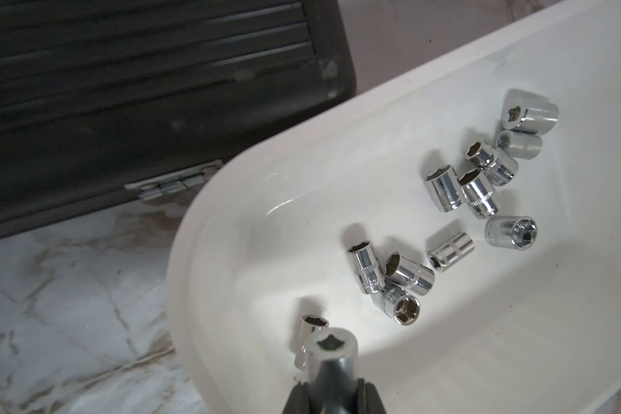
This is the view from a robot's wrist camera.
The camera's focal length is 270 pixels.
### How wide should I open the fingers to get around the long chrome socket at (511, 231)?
Roughly 1.8 centimetres

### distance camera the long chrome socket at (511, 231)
Roughly 16.0 centimetres

